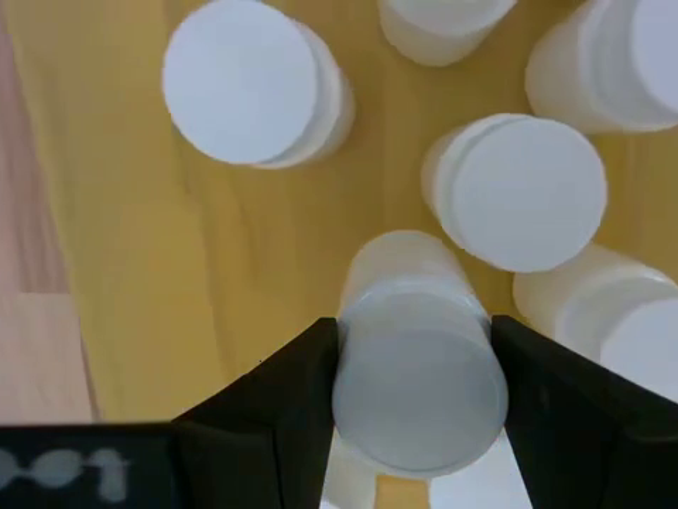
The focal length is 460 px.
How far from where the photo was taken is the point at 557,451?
7.1 cm

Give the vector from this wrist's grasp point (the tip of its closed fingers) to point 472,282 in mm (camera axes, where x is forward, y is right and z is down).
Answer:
(70, 34, -9)

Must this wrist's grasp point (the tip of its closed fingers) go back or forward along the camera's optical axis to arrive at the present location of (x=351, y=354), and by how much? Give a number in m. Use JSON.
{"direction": "back", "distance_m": 0.020}

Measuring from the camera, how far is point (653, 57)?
0.295 feet

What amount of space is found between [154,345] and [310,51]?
15.0 cm

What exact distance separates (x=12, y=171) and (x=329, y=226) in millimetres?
129

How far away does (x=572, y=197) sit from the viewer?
98 mm

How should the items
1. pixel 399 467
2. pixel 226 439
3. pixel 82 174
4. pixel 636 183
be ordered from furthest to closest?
pixel 82 174 > pixel 636 183 > pixel 399 467 > pixel 226 439

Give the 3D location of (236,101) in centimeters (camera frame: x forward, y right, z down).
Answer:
(10.6, -2.3, -3.5)

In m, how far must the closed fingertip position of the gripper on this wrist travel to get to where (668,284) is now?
0.068

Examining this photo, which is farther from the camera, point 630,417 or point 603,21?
point 603,21

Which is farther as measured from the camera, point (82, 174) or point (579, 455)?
point (82, 174)

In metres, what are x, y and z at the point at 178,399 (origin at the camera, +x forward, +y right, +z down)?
(0.208, -0.070, 0.064)

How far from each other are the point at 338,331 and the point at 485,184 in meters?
0.046

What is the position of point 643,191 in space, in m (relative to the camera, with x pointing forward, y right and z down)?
(0.164, 0.116, -0.024)

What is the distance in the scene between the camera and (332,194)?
0.179m

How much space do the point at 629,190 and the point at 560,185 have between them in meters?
0.090

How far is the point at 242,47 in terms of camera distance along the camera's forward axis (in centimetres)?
10.3

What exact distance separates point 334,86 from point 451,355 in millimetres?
76

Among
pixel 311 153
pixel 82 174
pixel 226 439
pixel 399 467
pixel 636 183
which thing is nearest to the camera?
pixel 226 439

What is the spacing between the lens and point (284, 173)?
0.179 m

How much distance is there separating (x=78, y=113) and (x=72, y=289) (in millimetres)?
72

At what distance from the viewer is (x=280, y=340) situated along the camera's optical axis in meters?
0.195

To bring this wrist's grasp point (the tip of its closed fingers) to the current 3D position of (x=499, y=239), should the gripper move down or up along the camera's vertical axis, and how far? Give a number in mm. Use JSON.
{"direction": "up", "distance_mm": 24}

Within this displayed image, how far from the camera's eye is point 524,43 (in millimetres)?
158

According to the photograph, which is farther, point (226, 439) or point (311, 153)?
point (311, 153)

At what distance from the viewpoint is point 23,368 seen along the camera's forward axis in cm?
21.4
